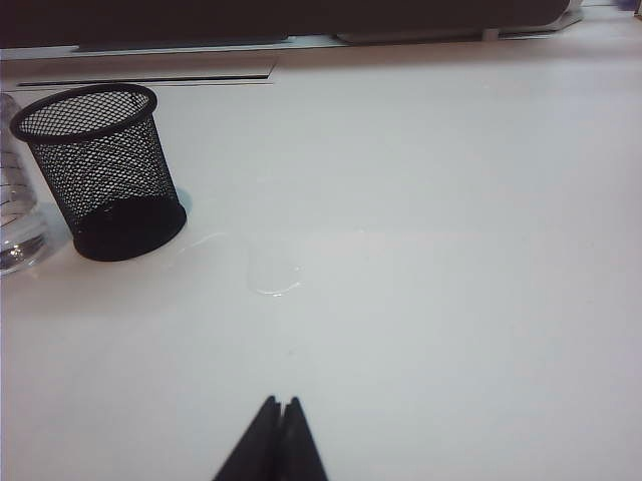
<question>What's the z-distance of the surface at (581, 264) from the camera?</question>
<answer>29.8 centimetres</answer>
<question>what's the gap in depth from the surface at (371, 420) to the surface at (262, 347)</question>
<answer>3.8 centimetres</answer>
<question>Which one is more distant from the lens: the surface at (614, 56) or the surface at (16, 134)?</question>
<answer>the surface at (614, 56)</answer>
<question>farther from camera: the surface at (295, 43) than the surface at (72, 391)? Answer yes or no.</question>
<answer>yes</answer>
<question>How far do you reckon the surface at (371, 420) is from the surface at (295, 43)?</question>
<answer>67.0 centimetres</answer>
